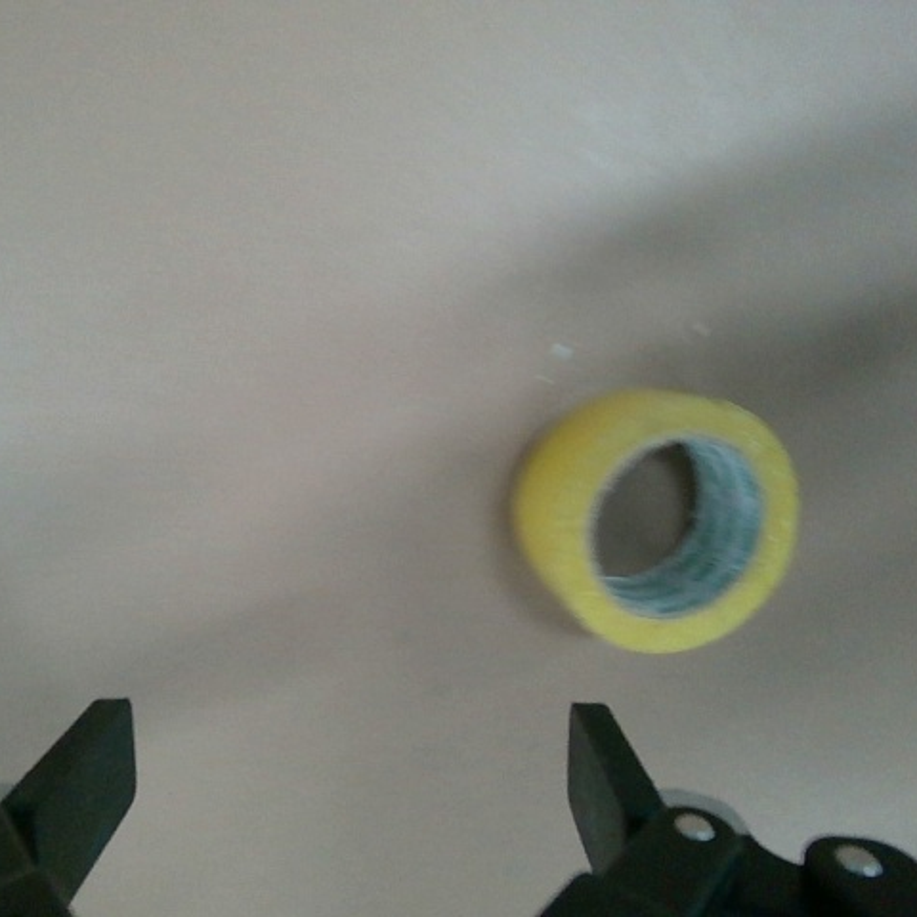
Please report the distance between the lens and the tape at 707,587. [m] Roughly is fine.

~0.34m

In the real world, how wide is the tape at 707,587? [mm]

~117mm

